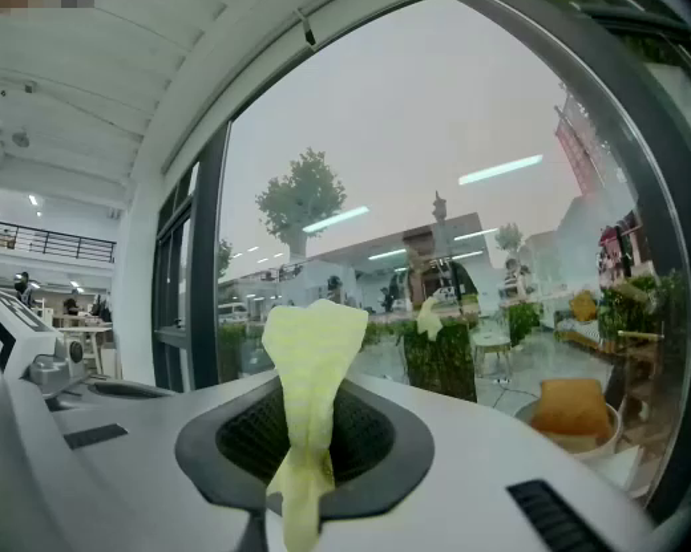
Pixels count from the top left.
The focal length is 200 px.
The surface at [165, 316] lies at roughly 1137mm from the camera.
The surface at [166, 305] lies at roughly 1133mm from the camera.
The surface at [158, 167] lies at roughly 1269mm from the camera.
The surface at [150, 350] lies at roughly 1122mm from the camera.
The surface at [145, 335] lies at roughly 1118mm from the camera.
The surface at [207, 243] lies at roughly 879mm from the camera.
